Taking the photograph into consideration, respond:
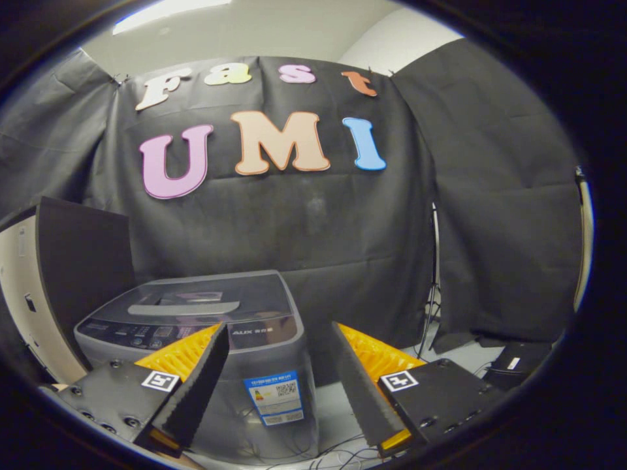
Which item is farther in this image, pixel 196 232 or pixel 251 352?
pixel 196 232

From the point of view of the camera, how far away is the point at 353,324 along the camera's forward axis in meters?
0.759

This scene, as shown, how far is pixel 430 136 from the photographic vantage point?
838mm

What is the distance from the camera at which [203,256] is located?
2.059 feet

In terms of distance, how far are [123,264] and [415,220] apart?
3.353ft

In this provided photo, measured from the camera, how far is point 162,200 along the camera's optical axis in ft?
1.974

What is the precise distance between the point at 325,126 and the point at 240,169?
0.385m

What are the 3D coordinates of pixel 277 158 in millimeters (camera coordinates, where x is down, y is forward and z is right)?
(-296, 668, -112)

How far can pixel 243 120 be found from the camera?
0.627 metres

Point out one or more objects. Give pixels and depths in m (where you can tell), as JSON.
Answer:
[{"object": "washing machine", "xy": [258, 361], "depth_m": 0.176}, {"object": "dark cabinet", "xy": [58, 274]}]

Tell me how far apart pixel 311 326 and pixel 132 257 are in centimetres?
73.8

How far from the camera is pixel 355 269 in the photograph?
75.2cm

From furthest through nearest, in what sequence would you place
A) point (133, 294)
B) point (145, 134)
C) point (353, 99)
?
point (353, 99)
point (145, 134)
point (133, 294)

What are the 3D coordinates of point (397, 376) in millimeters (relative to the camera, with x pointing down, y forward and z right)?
(67, 66, 39)

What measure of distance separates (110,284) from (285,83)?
1.027m

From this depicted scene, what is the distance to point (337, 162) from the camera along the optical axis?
0.748m

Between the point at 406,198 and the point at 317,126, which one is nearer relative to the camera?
the point at 317,126

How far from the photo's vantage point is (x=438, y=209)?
0.901 meters
